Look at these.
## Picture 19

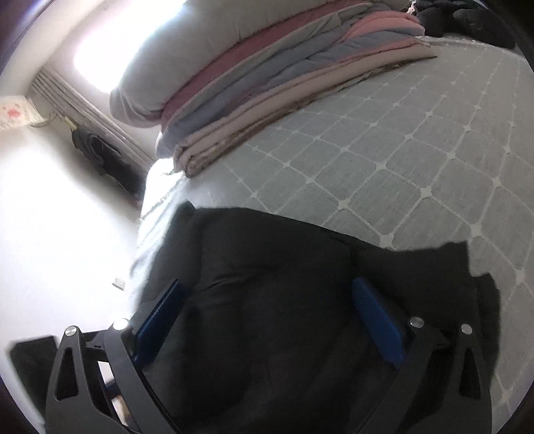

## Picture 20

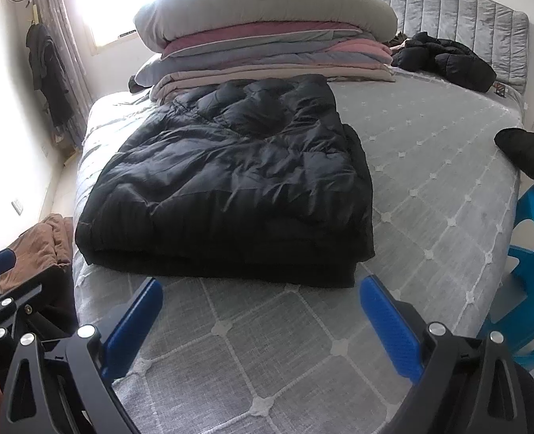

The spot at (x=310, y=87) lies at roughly 279 millimeters from the camera.
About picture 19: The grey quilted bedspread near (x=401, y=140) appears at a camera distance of 232 millimeters.
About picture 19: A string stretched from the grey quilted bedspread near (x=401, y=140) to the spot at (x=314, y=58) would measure 312 millimeters.
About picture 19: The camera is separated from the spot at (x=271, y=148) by 410 millimeters.
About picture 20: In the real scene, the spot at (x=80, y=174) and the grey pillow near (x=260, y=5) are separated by 684 millimeters, point to point.
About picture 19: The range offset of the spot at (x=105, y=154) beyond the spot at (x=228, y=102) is 816 millimeters.
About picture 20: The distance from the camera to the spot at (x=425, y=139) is 379 millimeters.
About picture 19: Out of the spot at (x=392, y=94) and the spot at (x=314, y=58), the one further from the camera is the spot at (x=314, y=58).
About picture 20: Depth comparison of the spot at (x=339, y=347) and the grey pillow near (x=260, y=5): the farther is the grey pillow near (x=260, y=5).
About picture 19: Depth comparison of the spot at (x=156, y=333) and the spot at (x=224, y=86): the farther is the spot at (x=224, y=86).
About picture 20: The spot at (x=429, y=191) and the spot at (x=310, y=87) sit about 211 millimeters from each other.
